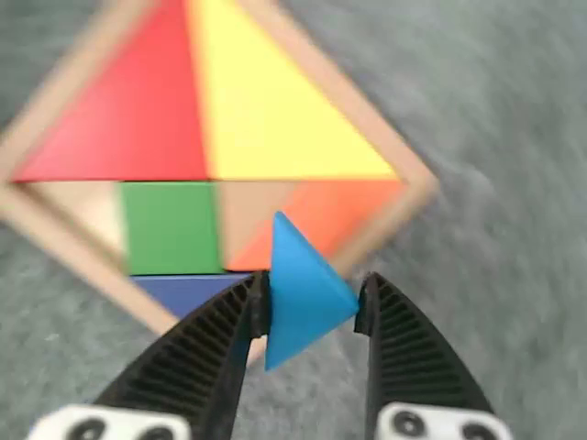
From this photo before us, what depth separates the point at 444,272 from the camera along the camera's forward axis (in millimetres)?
179

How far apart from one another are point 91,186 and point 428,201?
0.133 metres

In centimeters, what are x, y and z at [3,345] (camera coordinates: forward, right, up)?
(17.0, -12.3, -5.2)

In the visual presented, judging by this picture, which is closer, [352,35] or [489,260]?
[352,35]

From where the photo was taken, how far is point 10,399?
6.94 inches

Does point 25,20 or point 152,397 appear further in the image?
point 25,20

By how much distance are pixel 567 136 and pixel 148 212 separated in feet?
0.557

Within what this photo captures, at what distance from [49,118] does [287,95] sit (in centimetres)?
8.4

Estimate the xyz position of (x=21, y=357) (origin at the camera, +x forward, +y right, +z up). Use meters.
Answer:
(0.172, -0.117, -0.057)

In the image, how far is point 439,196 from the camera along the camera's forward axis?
0.171 meters

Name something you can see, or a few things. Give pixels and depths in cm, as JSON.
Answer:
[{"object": "tray", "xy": [417, 188], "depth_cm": 16.5}, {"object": "light blue triangle", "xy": [307, 297], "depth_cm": 12.3}, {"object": "green square", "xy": [171, 226], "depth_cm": 15.9}]

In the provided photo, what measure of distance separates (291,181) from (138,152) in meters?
0.057

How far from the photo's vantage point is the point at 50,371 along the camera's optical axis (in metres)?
0.175

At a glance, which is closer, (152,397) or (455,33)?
(152,397)

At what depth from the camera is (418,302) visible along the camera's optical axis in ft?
0.597

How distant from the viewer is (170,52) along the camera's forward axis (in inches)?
5.63

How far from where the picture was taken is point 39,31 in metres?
0.148

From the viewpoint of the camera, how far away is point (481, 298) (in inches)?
7.25
